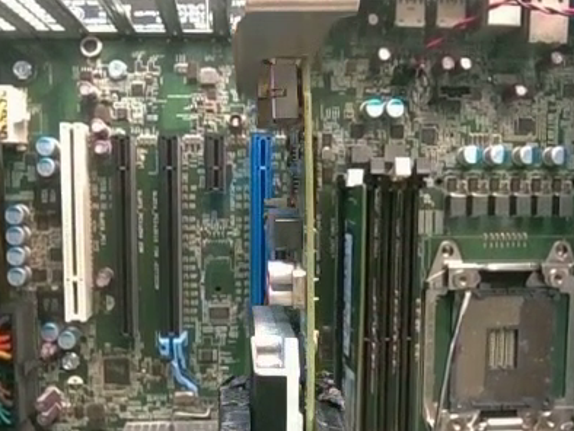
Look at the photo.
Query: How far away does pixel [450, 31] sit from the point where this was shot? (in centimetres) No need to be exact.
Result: approximately 26 centimetres
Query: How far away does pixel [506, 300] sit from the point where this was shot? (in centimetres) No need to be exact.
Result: approximately 28 centimetres
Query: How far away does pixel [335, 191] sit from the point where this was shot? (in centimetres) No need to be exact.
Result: approximately 27 centimetres
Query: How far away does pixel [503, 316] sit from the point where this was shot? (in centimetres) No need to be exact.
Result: approximately 28 centimetres
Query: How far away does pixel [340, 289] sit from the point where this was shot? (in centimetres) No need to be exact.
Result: approximately 27 centimetres
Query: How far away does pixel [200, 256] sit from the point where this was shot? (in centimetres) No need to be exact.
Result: approximately 26 centimetres
